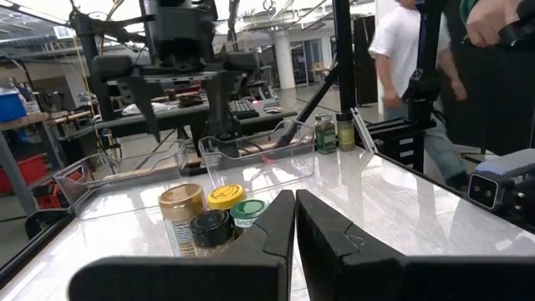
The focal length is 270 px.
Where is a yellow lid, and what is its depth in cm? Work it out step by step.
Location: (227, 196)
Edges: (208, 201), (245, 193)
Apparent size = √((245 - 208)² + (201 - 193)²) = 38 px
Physical size ≈ 4.6 cm
Depth = focal length · physical size / apparent size = 270 · 4.6 / 38 = 32.7 cm
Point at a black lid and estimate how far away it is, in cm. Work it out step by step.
Location: (212, 232)
Edges: (192, 233), (230, 224)
Apparent size = √((230 - 192)² + (233 - 224)²) = 39 px
Physical size ≈ 4.0 cm
Depth = focal length · physical size / apparent size = 270 · 4.0 / 39 = 27.7 cm
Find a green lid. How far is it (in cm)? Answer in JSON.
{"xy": [249, 208], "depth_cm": 30.1}
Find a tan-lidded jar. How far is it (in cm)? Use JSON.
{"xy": [180, 201], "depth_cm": 33.4}
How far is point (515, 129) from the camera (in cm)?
226.9
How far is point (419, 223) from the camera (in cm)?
40.6
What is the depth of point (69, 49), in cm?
404.6
